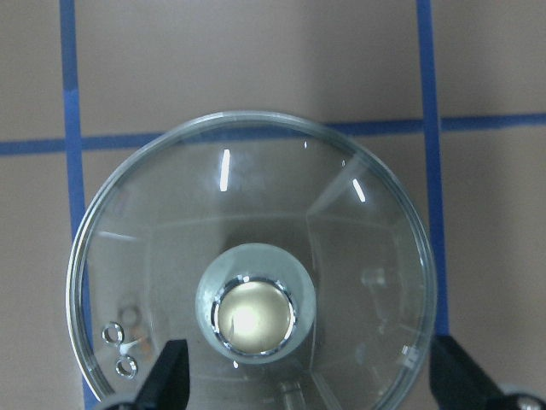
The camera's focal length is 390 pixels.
[INFO] pixel (415, 54) z-depth: 266 millimetres
[INFO] pixel (223, 238) z-depth: 263 millimetres
[INFO] camera depth of pixel (310, 344): 266 millimetres
[INFO] pixel (191, 87) z-depth: 262 millimetres
[INFO] viewer distance to pixel (202, 234): 262 millimetres
